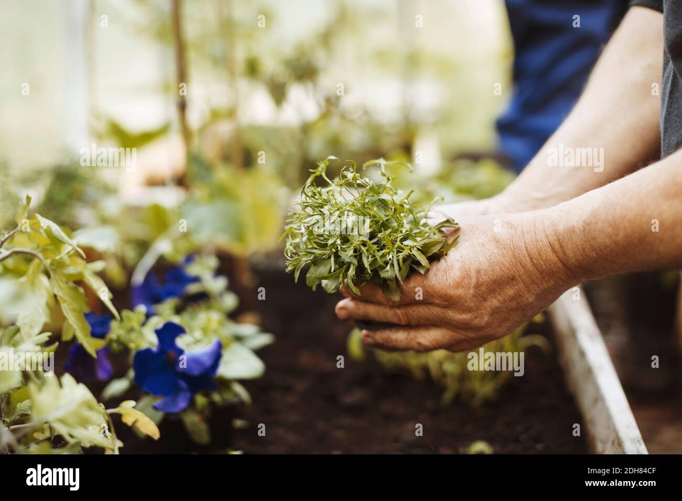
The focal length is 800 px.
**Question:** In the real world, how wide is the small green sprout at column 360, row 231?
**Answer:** 14.0 centimetres.

